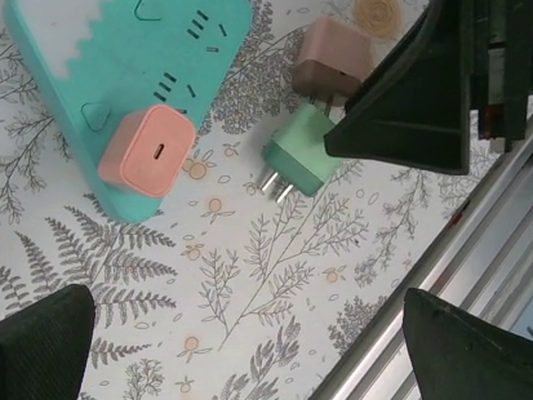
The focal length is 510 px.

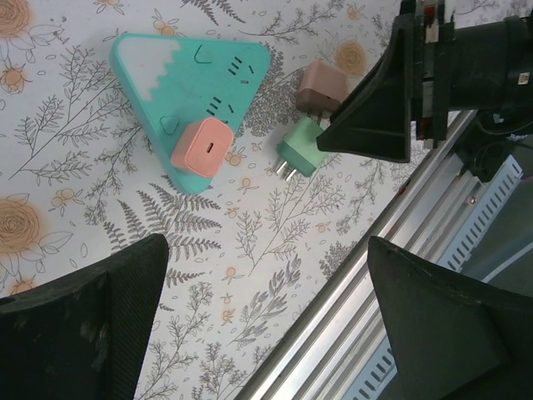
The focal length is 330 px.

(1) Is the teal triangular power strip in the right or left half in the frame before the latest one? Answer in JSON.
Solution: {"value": "left"}
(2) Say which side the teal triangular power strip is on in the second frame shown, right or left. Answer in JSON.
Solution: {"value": "left"}
